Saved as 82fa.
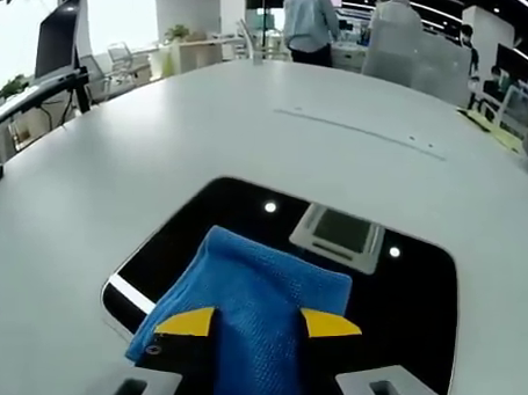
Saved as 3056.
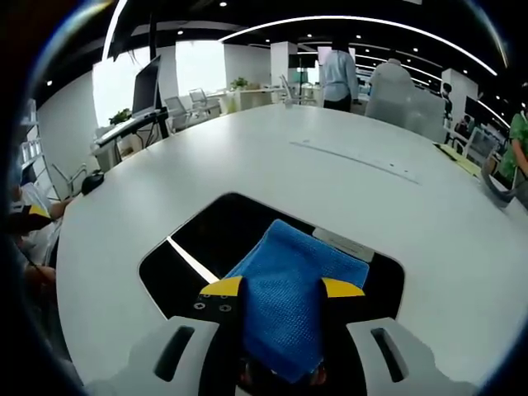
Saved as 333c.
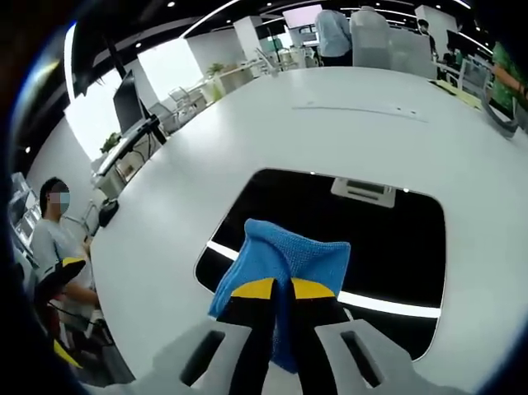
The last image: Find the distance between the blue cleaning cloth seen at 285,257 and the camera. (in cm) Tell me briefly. 12.1 centimeters or so.
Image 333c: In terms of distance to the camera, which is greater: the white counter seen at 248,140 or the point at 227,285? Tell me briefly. The white counter seen at 248,140, by depth.
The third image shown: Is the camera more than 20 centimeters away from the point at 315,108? yes
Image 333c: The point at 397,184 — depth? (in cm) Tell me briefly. About 15.9 centimeters.
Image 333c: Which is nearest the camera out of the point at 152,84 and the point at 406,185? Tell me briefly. The point at 406,185 is in front.
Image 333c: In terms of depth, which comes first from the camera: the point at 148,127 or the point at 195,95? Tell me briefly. the point at 148,127
